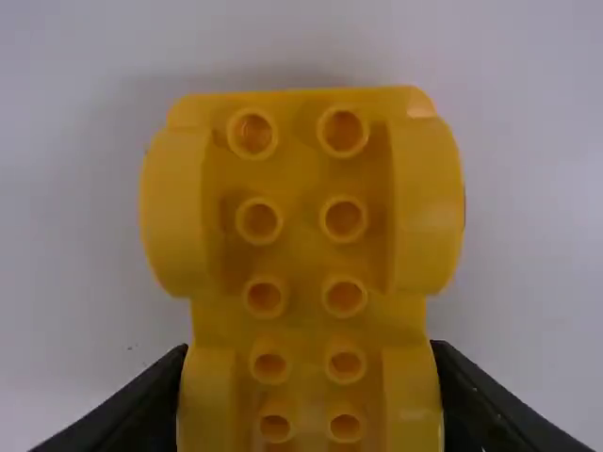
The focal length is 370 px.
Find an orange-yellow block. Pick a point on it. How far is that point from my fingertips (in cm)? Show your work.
Where the fingertips would meet: at (311, 363), depth: about 9.5 cm
Orange-yellow block: at (302, 211), depth: about 7.0 cm
Forward = object depth - fingertip depth = 7.0 - 9.5 = -2.5 cm
Right of the fingertips: about -0.2 cm
Down from the fingertips: about -3.8 cm
Straight-line distance = sqrt(forward^2 + right^2 + down^2) = sqrt((-2.5)^2 + (-0.2)^2 + (-3.8)^2) = 4.6 cm
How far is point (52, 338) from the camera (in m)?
0.112
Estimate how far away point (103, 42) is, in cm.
8.4
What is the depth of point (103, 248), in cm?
10.1
